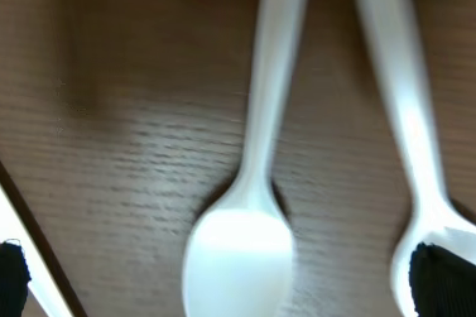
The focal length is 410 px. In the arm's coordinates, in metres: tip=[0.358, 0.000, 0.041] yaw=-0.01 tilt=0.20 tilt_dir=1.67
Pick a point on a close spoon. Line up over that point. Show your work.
Close spoon: pixel (240, 246)
Where the gripper would land: (215, 181)
Offset right in the picture ≈ 0.008 m
Offset up in the picture ≈ -0.019 m
Picture right, in the arm's axes = (cos(yaw), sin(yaw)) = (cos(-0.01), sin(-0.01)) = (1.000, -0.010)
Picture up, in the arm's axes = (-sin(yaw), cos(yaw)) = (0.010, 1.000)
Move = offset right × picture right + offset up × picture up = 0.008 × (1.000, -0.010) + (-0.019) × (0.010, 1.000) = (0.008, -0.019) m
Target = tip + move = (0.358, 0.000) + (0.008, -0.019) = (0.366, -0.019) m
Distance to move = √(0.008² + (-0.019)²) = 0.021 m
Lined up to begin with (within 0.02 m)? 0.021 ≥ 0.02, so no
